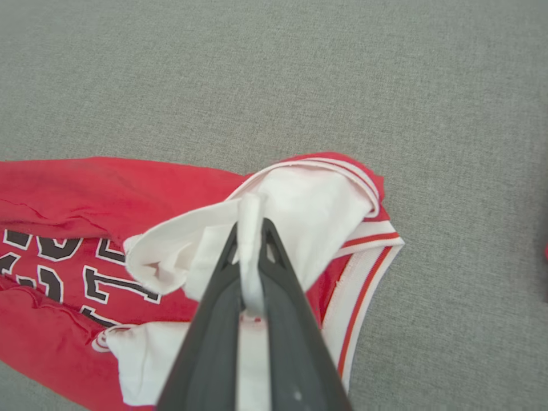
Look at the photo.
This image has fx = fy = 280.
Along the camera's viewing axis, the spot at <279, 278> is 8 centimetres out.
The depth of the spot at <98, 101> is 25 centimetres.
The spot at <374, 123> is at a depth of 23 centimetres.
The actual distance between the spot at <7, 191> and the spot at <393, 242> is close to 29 centimetres.
